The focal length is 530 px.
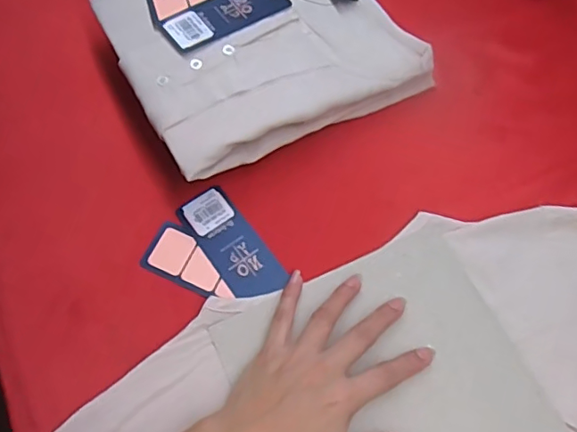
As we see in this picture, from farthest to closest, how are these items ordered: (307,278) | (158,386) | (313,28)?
(313,28) > (307,278) > (158,386)

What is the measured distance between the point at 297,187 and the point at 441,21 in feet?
0.81

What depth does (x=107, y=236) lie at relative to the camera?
44.6cm

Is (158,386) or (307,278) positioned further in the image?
(307,278)

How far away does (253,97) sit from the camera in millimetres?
438

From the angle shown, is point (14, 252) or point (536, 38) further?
point (536, 38)

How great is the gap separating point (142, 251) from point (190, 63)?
162 mm

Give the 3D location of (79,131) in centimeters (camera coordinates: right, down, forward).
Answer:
(-19.0, -7.8, 47.9)

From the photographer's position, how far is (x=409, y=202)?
1.546 feet

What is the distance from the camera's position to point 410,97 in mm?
506

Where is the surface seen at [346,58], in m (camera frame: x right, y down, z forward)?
(0.052, -0.142, 0.474)

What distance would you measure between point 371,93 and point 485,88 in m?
0.13

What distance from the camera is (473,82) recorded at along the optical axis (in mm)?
524

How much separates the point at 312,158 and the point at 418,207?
102 millimetres

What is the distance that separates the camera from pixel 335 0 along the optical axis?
50.3cm

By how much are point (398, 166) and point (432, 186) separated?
0.04m

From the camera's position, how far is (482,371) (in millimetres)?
417

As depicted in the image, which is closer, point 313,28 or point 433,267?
point 433,267

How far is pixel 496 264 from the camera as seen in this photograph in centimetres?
44.7

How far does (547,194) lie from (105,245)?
387mm

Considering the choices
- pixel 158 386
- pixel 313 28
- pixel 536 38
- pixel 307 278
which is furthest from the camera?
pixel 536 38

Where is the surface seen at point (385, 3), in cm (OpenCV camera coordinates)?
(10.1, -22.2, 54.6)

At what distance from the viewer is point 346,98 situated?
457mm
